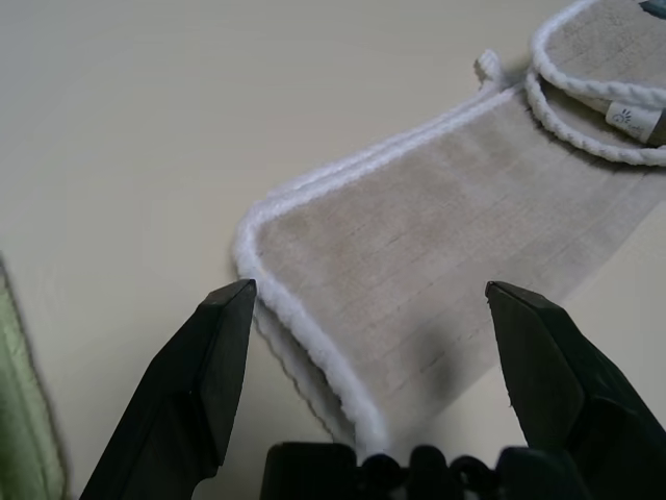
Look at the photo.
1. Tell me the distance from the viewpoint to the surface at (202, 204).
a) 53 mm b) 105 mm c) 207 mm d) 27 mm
c) 207 mm
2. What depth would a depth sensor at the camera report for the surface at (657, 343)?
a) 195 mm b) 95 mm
a) 195 mm
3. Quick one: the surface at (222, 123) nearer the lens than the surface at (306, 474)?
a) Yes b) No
b) No
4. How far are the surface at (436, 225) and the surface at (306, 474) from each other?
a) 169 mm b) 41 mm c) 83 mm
a) 169 mm
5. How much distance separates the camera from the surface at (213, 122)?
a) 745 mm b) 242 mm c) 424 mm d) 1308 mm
b) 242 mm
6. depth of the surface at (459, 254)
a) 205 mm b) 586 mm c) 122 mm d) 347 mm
a) 205 mm
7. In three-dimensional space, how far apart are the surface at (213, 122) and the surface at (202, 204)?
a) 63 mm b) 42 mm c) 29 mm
a) 63 mm
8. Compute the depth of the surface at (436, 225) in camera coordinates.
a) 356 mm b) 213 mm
b) 213 mm
